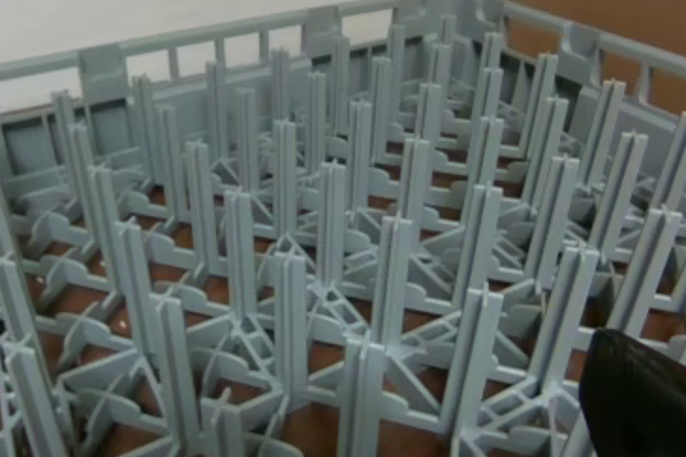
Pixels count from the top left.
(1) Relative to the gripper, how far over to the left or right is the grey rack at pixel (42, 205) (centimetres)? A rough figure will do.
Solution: 16 centimetres left or so.
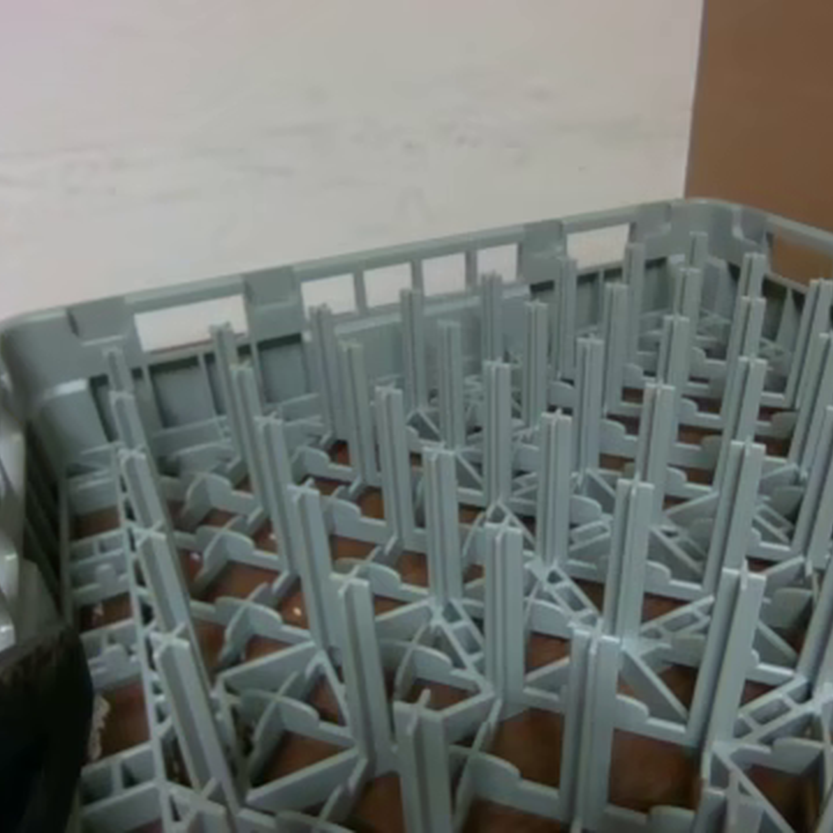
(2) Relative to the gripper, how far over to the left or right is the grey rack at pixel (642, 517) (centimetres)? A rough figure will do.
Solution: 6 centimetres right or so.
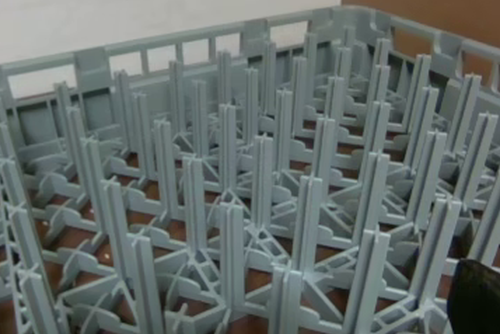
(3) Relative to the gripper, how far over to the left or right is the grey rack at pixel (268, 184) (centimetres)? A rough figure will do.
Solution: 3 centimetres right or so.
